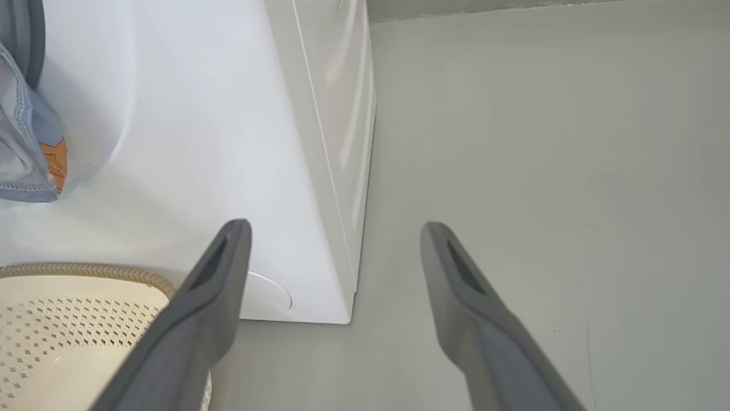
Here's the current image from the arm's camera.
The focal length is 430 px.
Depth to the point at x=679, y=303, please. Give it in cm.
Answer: 44.8 cm
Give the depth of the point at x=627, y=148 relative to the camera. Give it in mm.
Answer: 586 mm
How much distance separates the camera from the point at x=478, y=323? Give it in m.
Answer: 0.075 m
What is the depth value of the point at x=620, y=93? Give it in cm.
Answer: 65.7 cm
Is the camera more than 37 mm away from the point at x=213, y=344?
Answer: yep
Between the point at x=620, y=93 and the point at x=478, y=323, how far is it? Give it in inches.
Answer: 28.1 in
